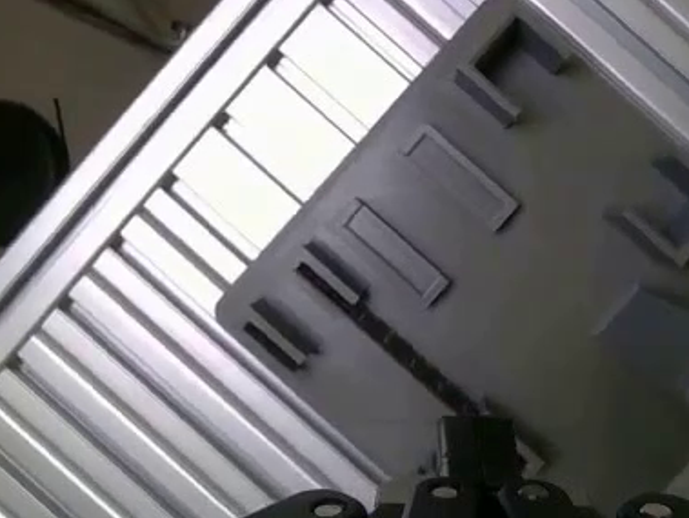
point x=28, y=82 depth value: 1158 mm
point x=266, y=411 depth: 359 mm
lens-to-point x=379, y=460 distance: 345 mm
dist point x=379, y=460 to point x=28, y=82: 1029 mm
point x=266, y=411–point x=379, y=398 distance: 57 mm
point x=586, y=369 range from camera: 331 mm
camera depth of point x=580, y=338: 330 mm
